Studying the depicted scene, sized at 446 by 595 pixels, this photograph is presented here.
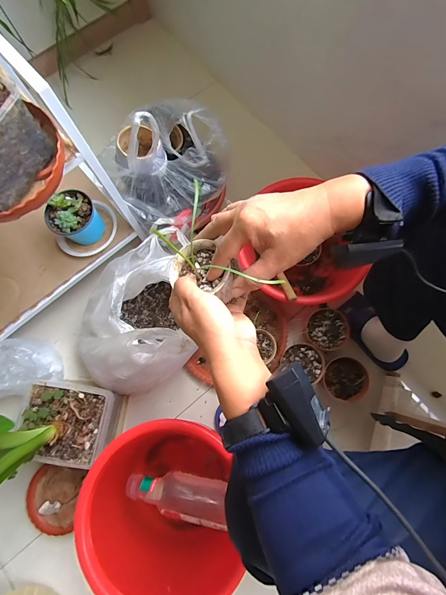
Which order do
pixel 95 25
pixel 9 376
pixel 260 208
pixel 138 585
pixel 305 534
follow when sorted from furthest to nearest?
pixel 95 25 → pixel 9 376 → pixel 138 585 → pixel 260 208 → pixel 305 534

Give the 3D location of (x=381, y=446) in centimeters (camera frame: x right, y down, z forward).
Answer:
(39.5, 37.0, 74.7)

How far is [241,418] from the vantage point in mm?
293

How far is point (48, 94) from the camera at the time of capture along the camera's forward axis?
40.6 cm

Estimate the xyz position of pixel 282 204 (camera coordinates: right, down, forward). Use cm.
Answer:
(6.2, -9.7, 31.5)

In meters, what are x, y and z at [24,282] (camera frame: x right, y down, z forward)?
(-0.525, -0.040, 0.794)

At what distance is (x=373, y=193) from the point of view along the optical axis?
0.287m

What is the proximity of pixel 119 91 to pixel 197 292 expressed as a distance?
123.3 cm

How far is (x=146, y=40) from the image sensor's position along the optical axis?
1.140 m

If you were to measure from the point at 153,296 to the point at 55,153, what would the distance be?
472 millimetres

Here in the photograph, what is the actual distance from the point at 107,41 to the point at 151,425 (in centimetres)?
132.3

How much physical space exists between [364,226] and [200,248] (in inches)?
7.73

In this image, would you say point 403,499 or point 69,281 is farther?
point 69,281

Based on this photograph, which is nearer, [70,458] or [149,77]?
[70,458]

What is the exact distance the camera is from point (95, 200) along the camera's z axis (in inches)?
31.25

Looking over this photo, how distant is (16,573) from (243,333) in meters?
0.918

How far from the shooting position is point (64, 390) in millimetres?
703

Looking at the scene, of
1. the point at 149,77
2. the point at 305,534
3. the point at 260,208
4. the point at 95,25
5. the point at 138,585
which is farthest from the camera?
the point at 149,77

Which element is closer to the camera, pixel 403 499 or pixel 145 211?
pixel 403 499

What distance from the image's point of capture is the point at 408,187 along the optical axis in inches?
11.17

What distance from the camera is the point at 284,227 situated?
30.3cm

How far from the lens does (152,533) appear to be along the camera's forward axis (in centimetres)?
63.5

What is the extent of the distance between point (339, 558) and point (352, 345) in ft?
2.170
